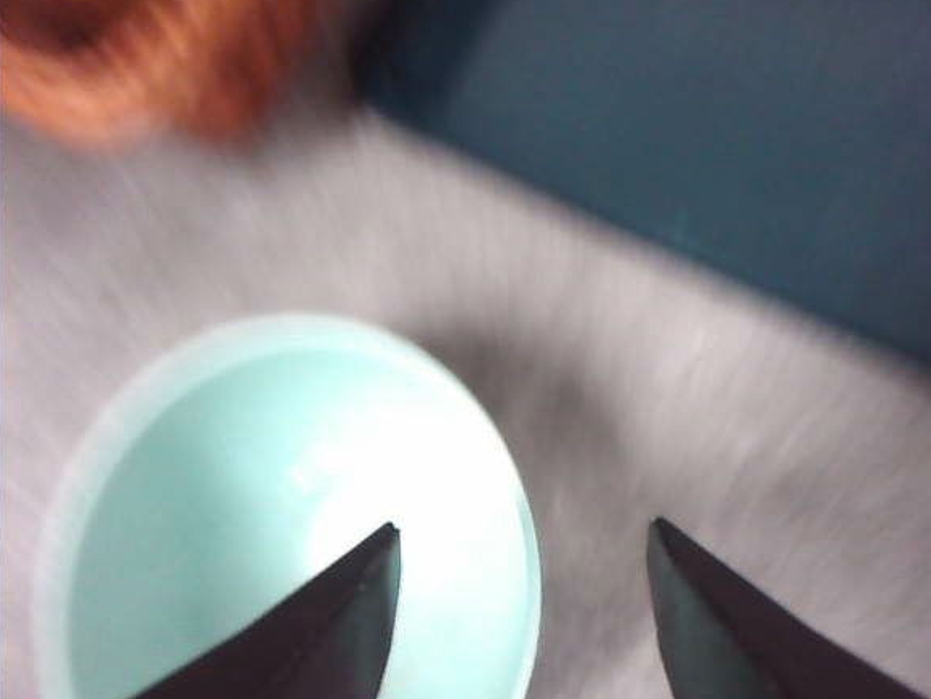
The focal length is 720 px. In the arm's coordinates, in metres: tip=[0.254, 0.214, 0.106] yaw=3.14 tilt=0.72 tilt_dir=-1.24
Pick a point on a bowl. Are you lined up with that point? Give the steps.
Bowl: pixel (281, 436)
Where the gripper would land, going straight down: (604, 564)
Error right in the picture ≈ -0.088 m
Error up in the picture ≈ 0.035 m
Picture right, in the arm's axes = (cos(yaw), sin(yaw)) = (cos(3.14), sin(3.14)) = (-1.000, 0.002)
Picture up, in the arm's axes = (-sin(yaw), cos(yaw)) = (-0.002, -1.000)
Move = error right × picture right + error up × picture up = -0.088 × (-1.000, 0.002) + 0.035 × (-0.002, -1.000) = (0.088, -0.035) m
Goal = tip + move = (0.254, 0.214) + (0.088, -0.035) = (0.342, 0.179) m
Length of the move = √(0.088² + (-0.035)²) = 0.095 m
Lined up (within 0.02 m)? 0.095 ≥ 0.02, so no
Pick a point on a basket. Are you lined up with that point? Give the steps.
Basket: pixel (103, 68)
Where the gripper would land, going straight down: (604, 564)
Error right in the picture ≈ -0.118 m
Error up in the picture ≈ 0.126 m
Picture right, in the arm's axes = (cos(yaw), sin(yaw)) = (cos(3.14), sin(3.14)) = (-1.000, 0.002)
Picture up, in the arm's axes = (-sin(yaw), cos(yaw)) = (-0.002, -1.000)
Move = error right × picture right + error up × picture up = -0.118 × (-1.000, 0.002) + 0.126 × (-0.002, -1.000) = (0.118, -0.126) m
Goal = tip + move = (0.254, 0.214) + (0.118, -0.126) = (0.372, 0.088) m
Length of the move = √(0.118² + (-0.126)²) = 0.173 m
Lined up (within 0.02 m)? 0.173 ≥ 0.02, so no
